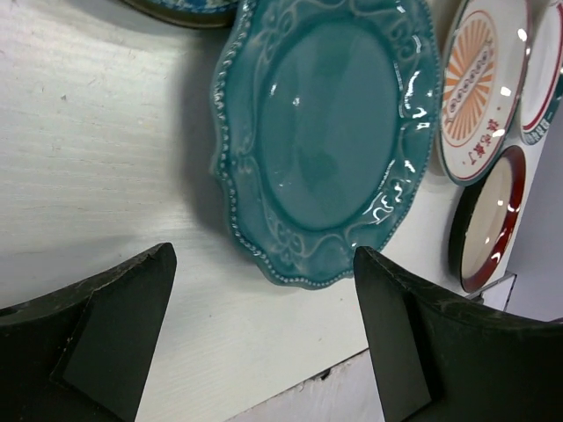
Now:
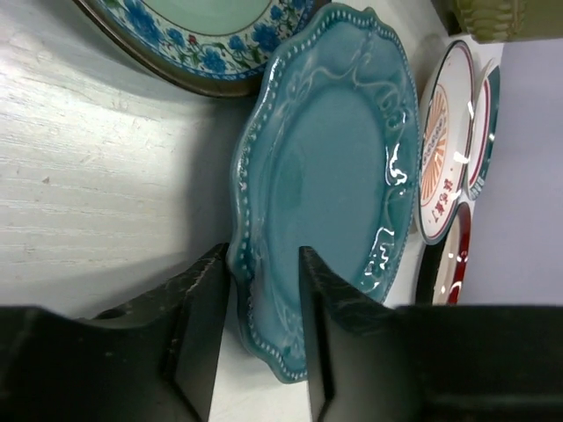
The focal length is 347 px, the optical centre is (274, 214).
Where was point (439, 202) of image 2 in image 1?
[479, 144]
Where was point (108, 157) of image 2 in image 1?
[110, 81]
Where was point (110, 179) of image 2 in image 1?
[113, 99]
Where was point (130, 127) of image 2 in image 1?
[127, 57]
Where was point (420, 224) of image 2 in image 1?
[443, 162]
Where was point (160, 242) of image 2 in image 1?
[159, 153]
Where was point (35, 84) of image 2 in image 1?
[48, 22]
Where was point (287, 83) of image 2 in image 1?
[263, 13]
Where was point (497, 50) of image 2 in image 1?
out of view
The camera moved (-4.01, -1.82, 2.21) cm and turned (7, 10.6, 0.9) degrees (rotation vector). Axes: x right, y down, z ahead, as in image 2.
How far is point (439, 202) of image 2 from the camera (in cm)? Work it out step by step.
Match in image 1: (479, 144)
Lens distortion: small
With the camera's turn undone = (479, 144) rotated by (-7, -10.6, -0.9) degrees = (397, 189)
Disparity in x = 397 − 439 = -42 px
Pixels from centre = 397 − 274 = 123 px
Depth = (focal length × move right − pixels from centre × move ahead) ÷ disparity = (347 × (-4.01) − 123 × 2.21) ÷ (-42) = (-1391.47 − 271.83) ÷ (-42) = -1663.3 ÷ (-42) = 39.6 cm
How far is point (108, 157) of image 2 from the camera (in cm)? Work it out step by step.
Match in image 1: (110, 81)
Lens distortion: small
With the camera's turn undone = (110, 81) rotated by (-7, -10.6, -0.9) degrees = (30, 119)
Disparity in x = 30 − 108 = -78 px
Pixels from centre = 30 − 274 = -244 px
Depth = (focal length × move right − pixels from centre × move ahead) ÷ disparity = (347 × (-4.01) − (-244) × 2.21) ÷ (-78) = (-1391.47 − (-539.24)) ÷ (-78) = -852.23 ÷ (-78) = 10.9 cm
